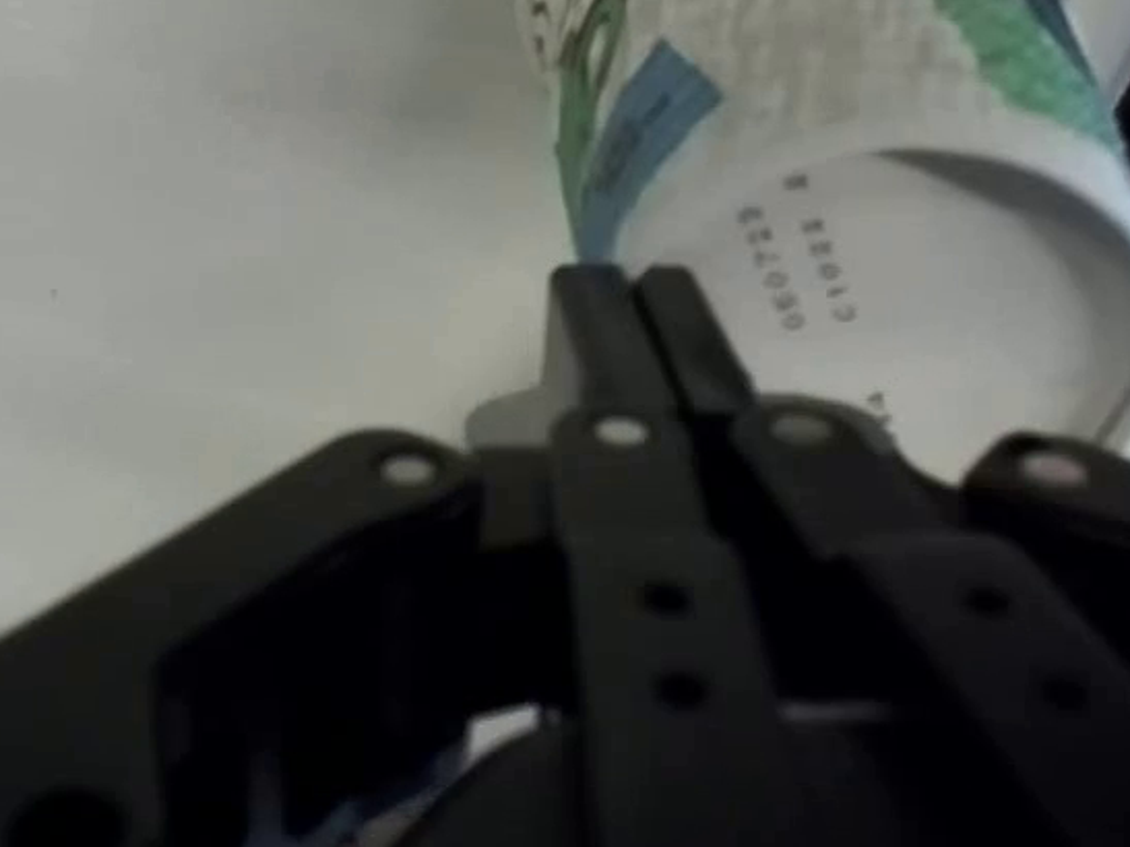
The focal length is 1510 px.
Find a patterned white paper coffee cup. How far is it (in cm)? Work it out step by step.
Pixel: (831, 116)
Endpoints: (568, 207), (1071, 30)
Apparent size = sqrt((1071 - 568)^2 + (207 - 30)^2) = 533 px
Physical size ≈ 6.4 cm
Distance from the camera = focal length * physical size / apparent size = 1510 * 6.4 / 533 = 18.1 cm
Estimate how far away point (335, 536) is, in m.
0.110
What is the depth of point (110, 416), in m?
0.355
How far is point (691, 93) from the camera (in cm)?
18.4
